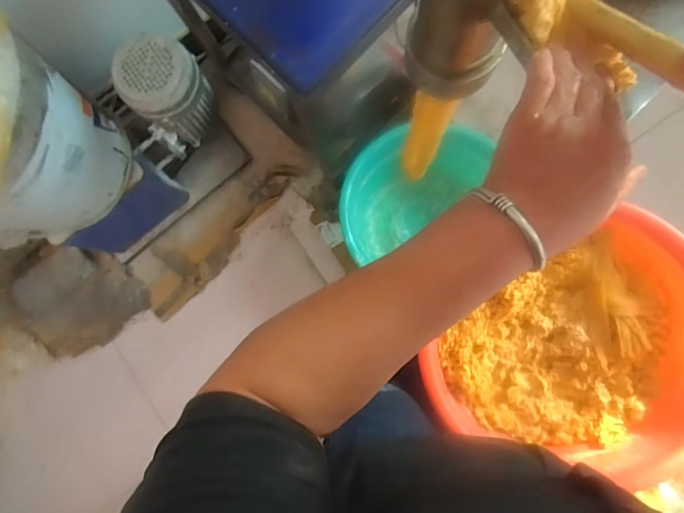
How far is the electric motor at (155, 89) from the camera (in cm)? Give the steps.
Endpoints: (114, 54), (212, 111)
Physical size ≈ 25.8 cm
Size in the image = √((212 − 114)² + (111 − 54)²) = 113 px
Focal length ≈ 480 px
Distance from the camera = focal length × physical size / size in the image = 480 × 25.8 / 113 = 109.6 cm
